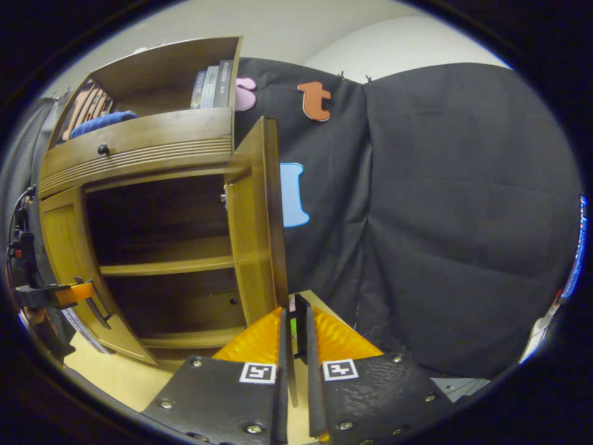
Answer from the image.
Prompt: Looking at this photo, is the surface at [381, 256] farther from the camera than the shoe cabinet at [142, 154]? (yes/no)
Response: yes

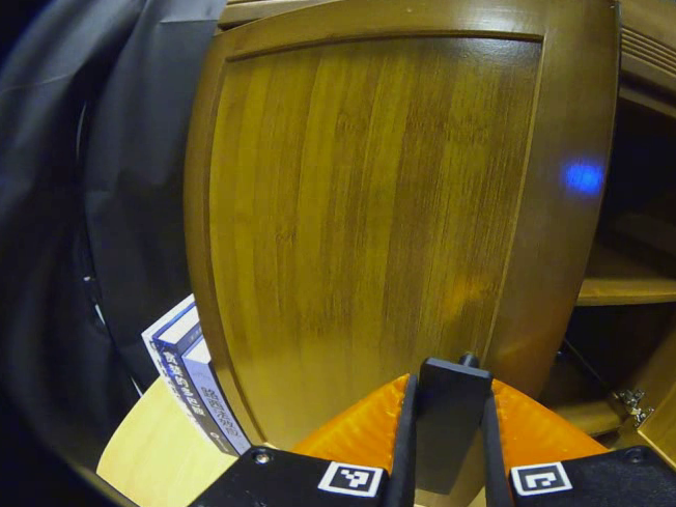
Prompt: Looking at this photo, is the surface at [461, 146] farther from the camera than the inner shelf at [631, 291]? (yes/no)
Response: no

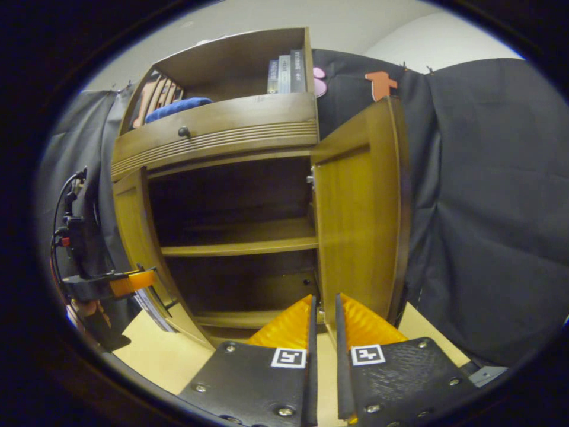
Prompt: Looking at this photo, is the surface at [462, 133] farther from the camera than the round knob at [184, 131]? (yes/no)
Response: yes

